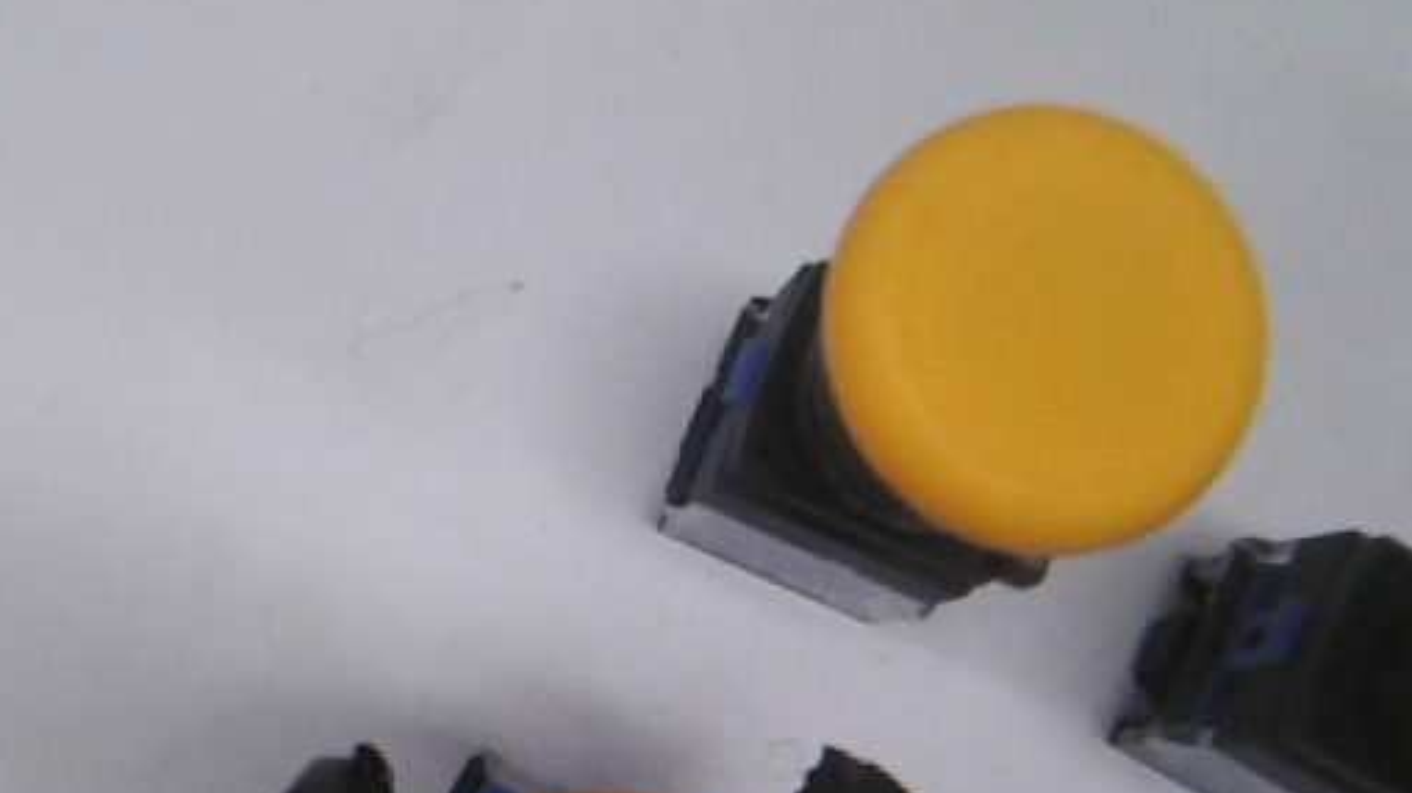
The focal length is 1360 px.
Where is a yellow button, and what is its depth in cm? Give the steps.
Location: (1044, 311)
Endpoints: (887, 172), (1202, 488)
Size in pixels = sqrt((1202 - 887)^2 + (488 - 172)^2) = 446 px
Actual size ≈ 3.8 cm
Depth = focal length * actual size / size in pixels = 1360 * 3.8 / 446 = 11.6 cm
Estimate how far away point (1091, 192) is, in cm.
11.6
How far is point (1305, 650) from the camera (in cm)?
15.8
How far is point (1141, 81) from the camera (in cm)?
20.5
